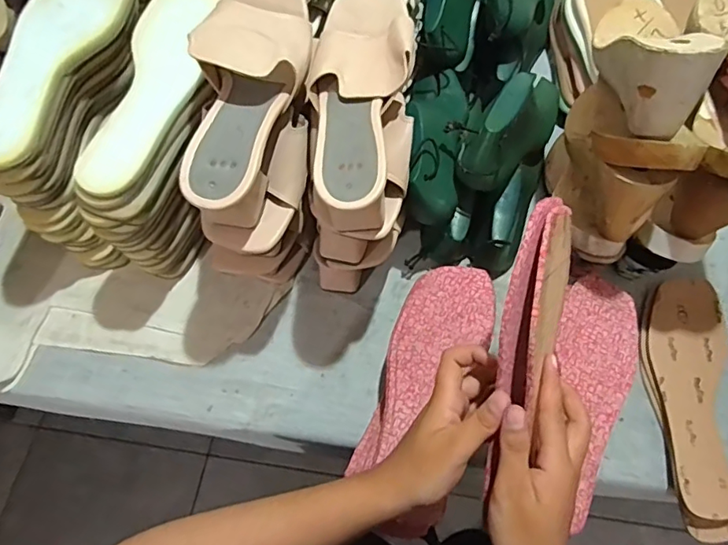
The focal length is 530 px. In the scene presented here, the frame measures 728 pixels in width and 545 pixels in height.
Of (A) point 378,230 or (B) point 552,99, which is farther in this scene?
(B) point 552,99

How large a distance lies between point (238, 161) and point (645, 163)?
1.055ft

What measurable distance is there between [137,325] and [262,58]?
0.344 m

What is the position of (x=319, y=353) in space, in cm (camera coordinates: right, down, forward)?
(-4.8, 8.8, 60.1)

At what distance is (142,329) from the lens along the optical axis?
2.017ft

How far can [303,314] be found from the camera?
619 millimetres

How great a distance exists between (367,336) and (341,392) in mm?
68

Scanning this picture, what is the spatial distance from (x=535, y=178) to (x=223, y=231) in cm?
40.3

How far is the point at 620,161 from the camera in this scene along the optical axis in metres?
0.420

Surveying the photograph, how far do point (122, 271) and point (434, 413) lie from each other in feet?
1.412

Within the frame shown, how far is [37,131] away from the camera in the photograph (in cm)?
47.0

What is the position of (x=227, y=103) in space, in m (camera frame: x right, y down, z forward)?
(-0.110, -0.139, 0.433)

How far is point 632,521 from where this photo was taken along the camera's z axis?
118.3 centimetres

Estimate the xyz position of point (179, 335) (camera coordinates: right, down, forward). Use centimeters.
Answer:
(-20.1, 6.7, 61.2)

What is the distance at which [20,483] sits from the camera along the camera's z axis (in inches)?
49.75

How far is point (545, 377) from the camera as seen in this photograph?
37.1 centimetres

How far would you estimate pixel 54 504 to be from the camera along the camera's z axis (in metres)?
1.301

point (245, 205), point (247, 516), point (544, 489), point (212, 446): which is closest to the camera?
point (544, 489)

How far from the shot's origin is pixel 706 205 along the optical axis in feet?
1.483

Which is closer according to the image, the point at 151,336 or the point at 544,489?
the point at 544,489

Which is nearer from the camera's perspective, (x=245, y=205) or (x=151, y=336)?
(x=245, y=205)

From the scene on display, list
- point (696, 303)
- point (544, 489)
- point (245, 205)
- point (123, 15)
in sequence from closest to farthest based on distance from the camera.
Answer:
point (544, 489) → point (245, 205) → point (123, 15) → point (696, 303)

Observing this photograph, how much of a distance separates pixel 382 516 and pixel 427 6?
0.549m
